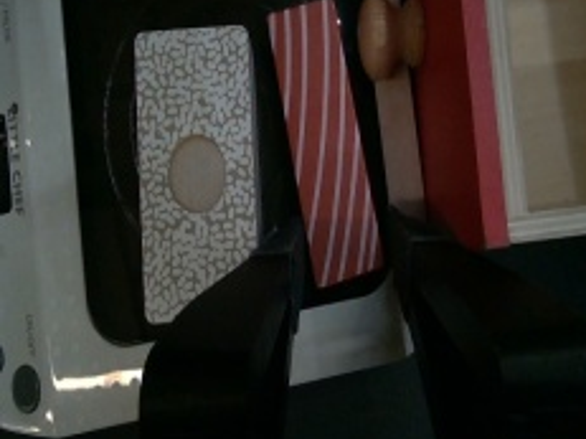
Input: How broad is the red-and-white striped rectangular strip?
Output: Around 2.5 cm.
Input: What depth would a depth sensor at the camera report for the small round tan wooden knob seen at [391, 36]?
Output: Around 14.1 cm.
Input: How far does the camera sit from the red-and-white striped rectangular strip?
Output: Around 14.6 cm.
